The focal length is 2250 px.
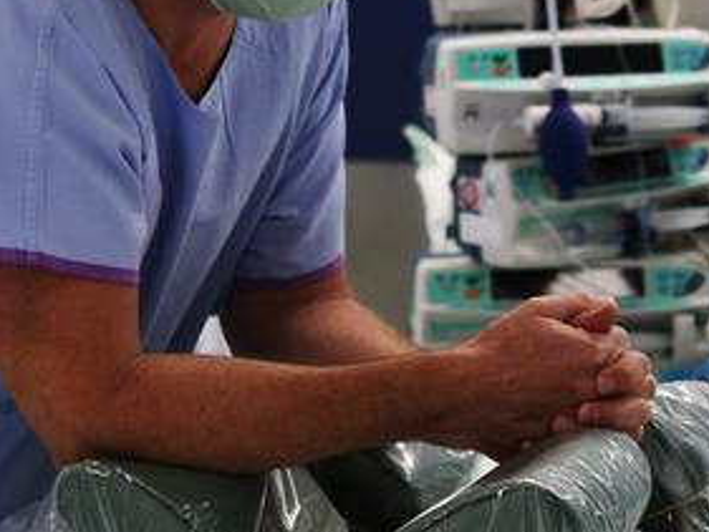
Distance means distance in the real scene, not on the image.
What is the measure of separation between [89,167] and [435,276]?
4.23 feet

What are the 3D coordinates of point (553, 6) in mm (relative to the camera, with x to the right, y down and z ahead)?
(253, -330, 2839)

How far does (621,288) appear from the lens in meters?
2.86

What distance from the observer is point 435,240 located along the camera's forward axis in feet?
10.8

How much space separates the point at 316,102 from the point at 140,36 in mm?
297

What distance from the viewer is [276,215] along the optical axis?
2.08 metres

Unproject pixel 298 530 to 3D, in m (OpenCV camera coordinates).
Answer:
(-0.04, 0.20, 1.68)

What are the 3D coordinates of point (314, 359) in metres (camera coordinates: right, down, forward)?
(-0.04, 0.09, 2.08)

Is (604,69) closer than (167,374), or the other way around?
(167,374)

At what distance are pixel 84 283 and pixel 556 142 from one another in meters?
1.17

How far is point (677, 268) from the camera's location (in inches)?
113

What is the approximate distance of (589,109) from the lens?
277 cm

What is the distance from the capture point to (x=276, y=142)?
1984 mm

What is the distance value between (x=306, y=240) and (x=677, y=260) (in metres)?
0.93

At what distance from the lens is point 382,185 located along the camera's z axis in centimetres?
445

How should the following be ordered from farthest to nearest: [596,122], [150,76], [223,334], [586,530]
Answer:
[596,122] > [223,334] > [150,76] > [586,530]

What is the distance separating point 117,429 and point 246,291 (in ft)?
1.62

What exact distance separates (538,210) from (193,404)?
4.05ft

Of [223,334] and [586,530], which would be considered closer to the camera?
[586,530]

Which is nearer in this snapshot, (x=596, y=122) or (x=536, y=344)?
(x=536, y=344)

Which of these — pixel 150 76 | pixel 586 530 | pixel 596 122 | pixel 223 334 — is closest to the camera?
pixel 586 530

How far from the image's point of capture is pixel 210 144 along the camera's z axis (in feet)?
6.13

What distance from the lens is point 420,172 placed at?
344 cm
